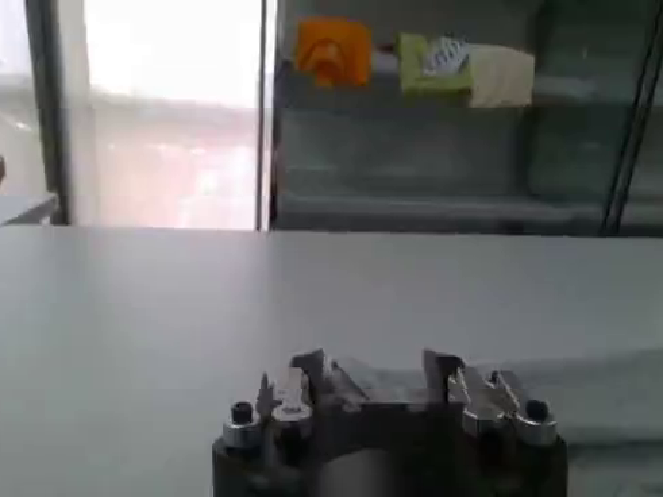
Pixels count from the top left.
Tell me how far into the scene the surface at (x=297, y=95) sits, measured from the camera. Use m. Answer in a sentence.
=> The surface at (x=297, y=95) is at a depth of 1.40 m.
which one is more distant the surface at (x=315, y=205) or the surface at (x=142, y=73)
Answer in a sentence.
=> Comparing the surface at (x=142, y=73) and the surface at (x=315, y=205), the more distant object is the surface at (x=142, y=73).
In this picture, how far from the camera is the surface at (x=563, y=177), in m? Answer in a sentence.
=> From the viewpoint of this photo, the surface at (x=563, y=177) is 1.38 m away.
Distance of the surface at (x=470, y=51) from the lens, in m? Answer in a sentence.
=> The estimated depth of the surface at (x=470, y=51) from the camera is 1.11 m.
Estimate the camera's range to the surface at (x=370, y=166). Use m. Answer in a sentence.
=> From the look of it, the surface at (x=370, y=166) is 1.53 m from the camera.
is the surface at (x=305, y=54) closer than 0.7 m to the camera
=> No.
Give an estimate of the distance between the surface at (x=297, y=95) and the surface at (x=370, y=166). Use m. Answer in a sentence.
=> A string stretched from the surface at (x=297, y=95) to the surface at (x=370, y=166) would measure 0.34 m.
